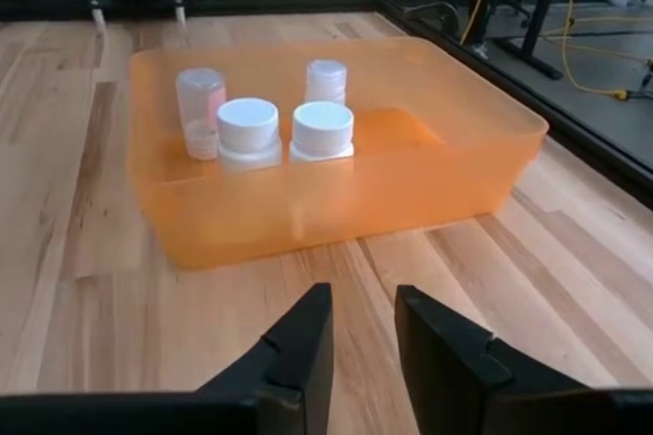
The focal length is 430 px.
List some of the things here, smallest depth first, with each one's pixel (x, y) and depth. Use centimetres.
1. white plastic bottle: [247, 128], 23.7 cm
2. white plastic bottle: [322, 130], 23.7 cm
3. clear plastic bottle: [201, 92], 29.5 cm
4. white plastic bottle: [326, 80], 32.3 cm
5. orange plastic bin: [436, 142], 37.1 cm

